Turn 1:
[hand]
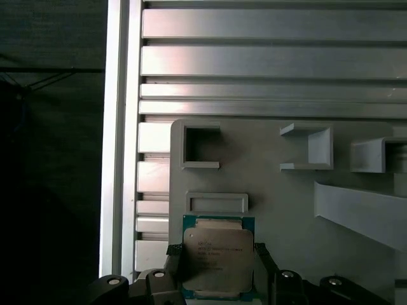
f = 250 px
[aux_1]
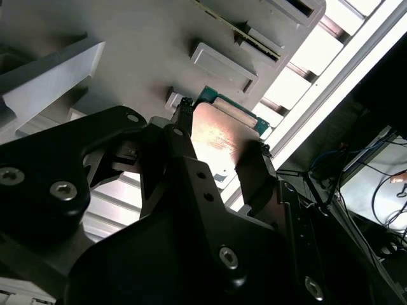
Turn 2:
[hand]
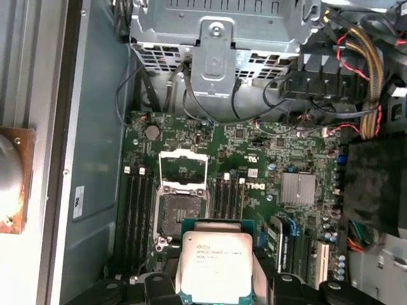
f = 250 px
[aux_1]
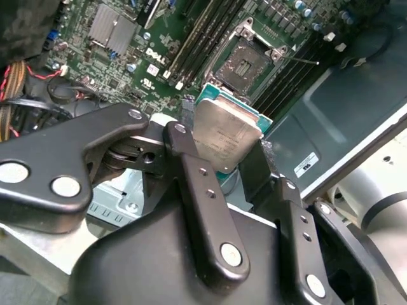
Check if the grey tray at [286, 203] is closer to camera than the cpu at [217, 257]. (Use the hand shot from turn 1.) No
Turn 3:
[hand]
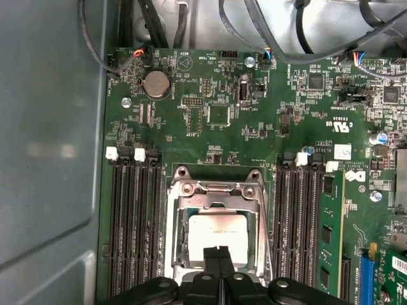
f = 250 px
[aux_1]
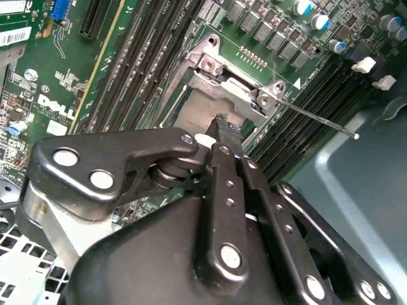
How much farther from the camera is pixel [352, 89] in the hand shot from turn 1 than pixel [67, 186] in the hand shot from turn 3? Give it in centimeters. 9.9
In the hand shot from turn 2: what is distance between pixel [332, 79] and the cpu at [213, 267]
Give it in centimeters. 24.8
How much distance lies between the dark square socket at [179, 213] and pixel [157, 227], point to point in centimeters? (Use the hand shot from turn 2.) 3.7
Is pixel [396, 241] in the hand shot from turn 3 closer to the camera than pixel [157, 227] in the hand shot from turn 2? Yes
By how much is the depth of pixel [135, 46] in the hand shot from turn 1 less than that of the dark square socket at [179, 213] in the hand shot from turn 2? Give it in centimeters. 9.2
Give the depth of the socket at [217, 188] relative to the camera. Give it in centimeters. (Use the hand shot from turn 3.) 18.7
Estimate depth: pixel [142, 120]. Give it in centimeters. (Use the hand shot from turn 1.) 26.2
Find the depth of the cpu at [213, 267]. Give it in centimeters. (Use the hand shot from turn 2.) 15.0
